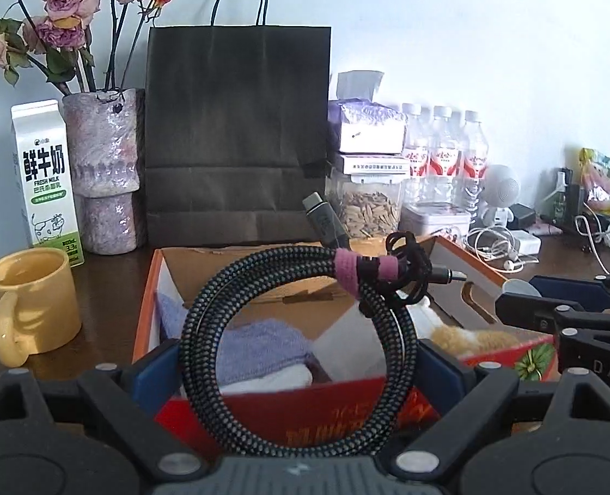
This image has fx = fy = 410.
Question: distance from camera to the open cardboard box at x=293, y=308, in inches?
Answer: 17.4 inches

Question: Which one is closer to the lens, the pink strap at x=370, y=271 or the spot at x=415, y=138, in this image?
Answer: the pink strap at x=370, y=271

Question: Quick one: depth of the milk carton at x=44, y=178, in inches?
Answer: 17.6 inches

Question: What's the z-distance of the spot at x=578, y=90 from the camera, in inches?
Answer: 27.8 inches

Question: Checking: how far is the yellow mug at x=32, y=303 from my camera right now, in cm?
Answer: 30.6 centimeters

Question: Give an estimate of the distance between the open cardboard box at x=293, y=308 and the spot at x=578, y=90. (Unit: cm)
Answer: 79.5 centimeters

